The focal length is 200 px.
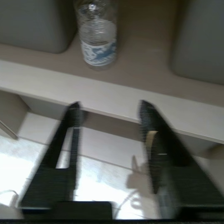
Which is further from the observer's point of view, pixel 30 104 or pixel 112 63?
pixel 30 104

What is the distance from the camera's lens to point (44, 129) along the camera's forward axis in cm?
78.7

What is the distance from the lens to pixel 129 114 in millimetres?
382

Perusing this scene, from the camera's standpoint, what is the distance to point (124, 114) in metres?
0.38

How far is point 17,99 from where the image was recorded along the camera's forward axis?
2.329ft

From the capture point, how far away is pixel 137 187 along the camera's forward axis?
2.440 feet

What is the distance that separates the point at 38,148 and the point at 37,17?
56.7cm

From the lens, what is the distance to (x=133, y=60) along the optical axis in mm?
436

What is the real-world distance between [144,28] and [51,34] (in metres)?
0.22

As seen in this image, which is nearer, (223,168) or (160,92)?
(160,92)

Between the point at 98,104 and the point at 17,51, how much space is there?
234 mm

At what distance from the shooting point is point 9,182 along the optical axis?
0.73 m

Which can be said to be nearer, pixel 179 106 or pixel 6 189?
pixel 179 106

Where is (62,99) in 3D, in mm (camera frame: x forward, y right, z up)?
(392, -99, 24)

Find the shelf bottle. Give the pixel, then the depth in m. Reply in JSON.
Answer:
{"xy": [97, 34], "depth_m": 0.346}

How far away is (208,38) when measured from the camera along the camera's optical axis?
315 millimetres

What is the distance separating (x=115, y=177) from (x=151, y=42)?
1.662ft

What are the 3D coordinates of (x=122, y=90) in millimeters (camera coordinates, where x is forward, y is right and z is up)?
(404, 19, 44)
